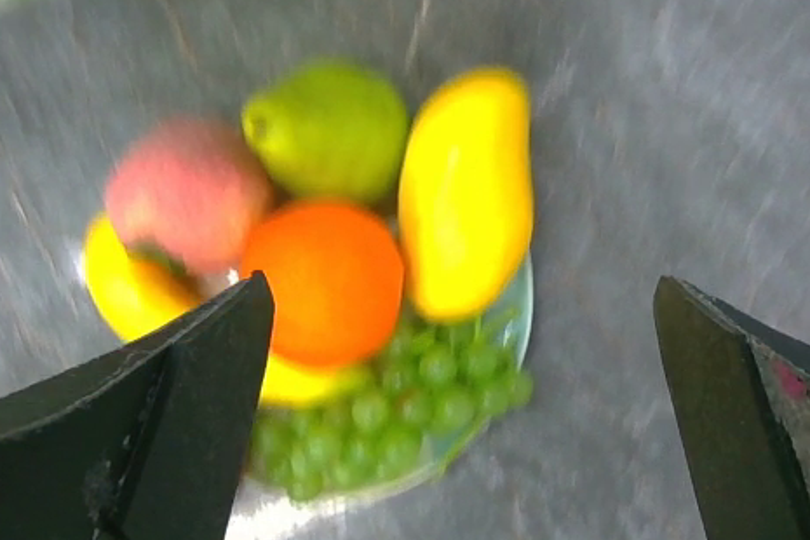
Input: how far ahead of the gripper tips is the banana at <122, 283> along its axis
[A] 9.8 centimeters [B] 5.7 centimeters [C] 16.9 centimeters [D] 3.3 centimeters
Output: A
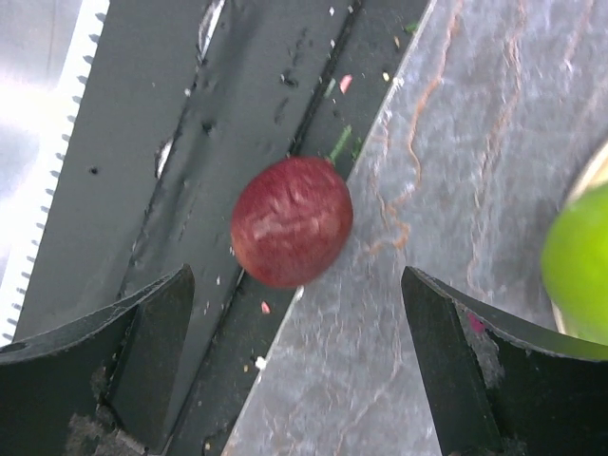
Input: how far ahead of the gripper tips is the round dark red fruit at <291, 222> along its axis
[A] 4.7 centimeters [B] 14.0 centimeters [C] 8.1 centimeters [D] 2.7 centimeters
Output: D
